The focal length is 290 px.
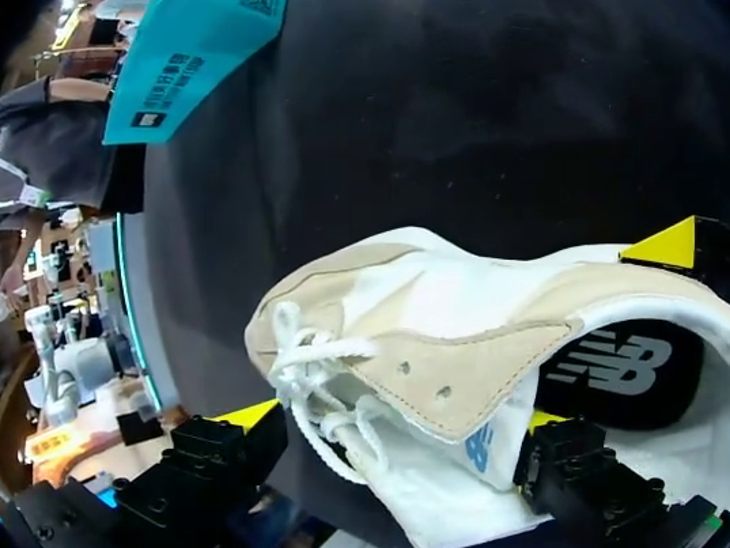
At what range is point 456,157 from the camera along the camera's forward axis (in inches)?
5.89

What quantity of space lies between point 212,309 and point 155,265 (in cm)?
32.5

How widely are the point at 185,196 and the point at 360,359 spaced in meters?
0.420

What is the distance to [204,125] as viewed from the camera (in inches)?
12.44

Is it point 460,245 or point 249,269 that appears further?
point 249,269

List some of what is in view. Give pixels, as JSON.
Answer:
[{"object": "laces", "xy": [313, 384]}]

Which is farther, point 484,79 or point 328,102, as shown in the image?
point 328,102

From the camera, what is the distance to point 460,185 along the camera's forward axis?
15.1 cm

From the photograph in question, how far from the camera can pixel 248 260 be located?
0.922 ft

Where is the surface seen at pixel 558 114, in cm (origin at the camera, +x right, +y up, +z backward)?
(10.0, 8.9, -11.1)

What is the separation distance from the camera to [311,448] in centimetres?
28.1

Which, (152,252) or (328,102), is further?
(152,252)

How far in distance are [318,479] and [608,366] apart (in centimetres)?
34.4

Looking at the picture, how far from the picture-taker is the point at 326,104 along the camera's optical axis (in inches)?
7.69

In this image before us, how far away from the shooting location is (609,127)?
9.5 cm

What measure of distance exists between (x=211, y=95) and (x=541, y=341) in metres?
0.443

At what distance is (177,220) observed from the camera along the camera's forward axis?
402 millimetres

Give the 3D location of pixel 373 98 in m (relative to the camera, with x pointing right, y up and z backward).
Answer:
(0.003, 0.122, -0.173)
